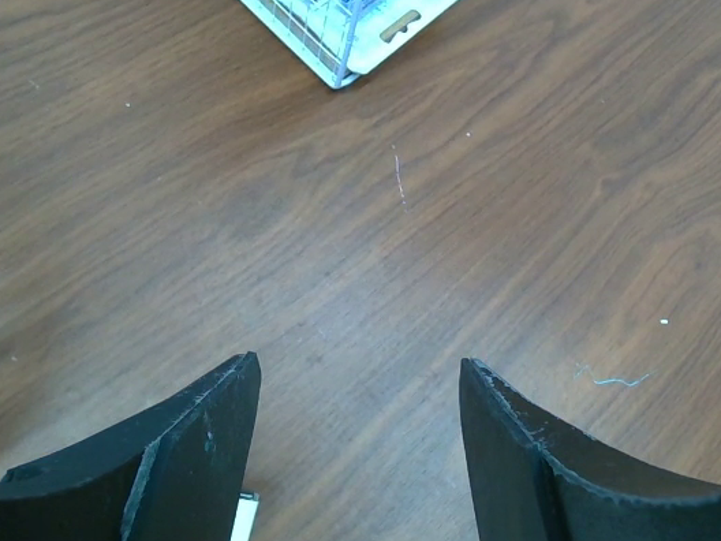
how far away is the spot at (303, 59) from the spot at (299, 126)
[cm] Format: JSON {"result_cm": 4}
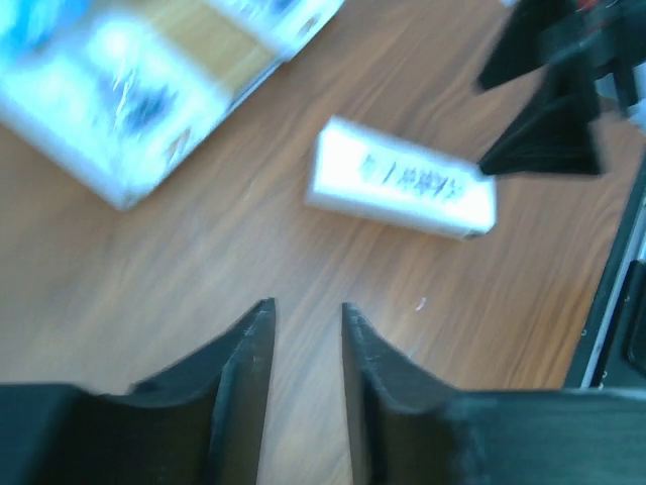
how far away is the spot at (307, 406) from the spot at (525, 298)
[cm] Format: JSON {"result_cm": 24}
